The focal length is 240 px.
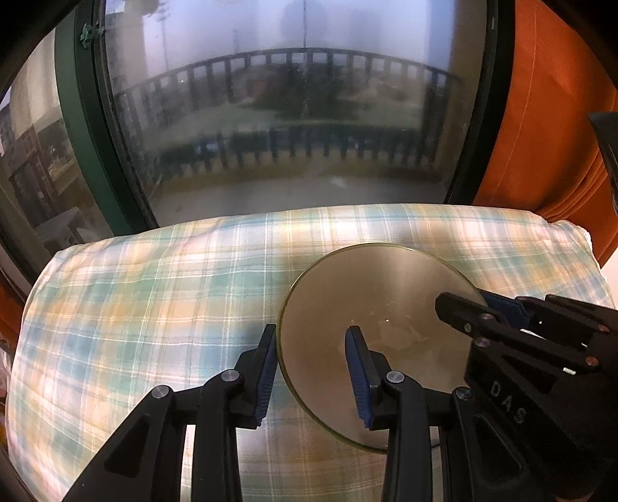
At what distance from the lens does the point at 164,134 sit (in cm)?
32.4

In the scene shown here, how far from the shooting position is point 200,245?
9.35 inches

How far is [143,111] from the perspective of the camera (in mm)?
273

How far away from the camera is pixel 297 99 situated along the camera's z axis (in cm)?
32.2

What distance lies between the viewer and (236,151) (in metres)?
0.383

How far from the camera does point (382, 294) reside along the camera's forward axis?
14.6 centimetres

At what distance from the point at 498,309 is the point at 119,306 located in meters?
0.324

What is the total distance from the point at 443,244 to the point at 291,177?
31.5 centimetres

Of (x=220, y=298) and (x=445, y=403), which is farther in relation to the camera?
(x=220, y=298)

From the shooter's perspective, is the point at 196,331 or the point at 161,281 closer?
the point at 196,331

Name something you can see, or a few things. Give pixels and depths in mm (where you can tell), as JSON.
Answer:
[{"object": "window", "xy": [278, 116]}, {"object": "plate", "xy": [371, 309], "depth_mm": 147}, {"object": "cloth", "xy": [162, 294], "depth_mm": 201}, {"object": "curtain", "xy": [549, 116]}]

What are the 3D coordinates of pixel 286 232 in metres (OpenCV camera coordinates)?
(-0.026, -0.040, 0.248)

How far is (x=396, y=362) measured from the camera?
15.3cm

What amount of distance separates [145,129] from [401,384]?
0.510 m

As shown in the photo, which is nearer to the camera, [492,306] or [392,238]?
[492,306]

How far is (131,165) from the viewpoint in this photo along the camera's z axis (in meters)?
0.348

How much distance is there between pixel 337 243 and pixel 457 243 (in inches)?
5.89

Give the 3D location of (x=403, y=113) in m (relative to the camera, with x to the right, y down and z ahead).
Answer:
(0.169, -0.288, 0.345)
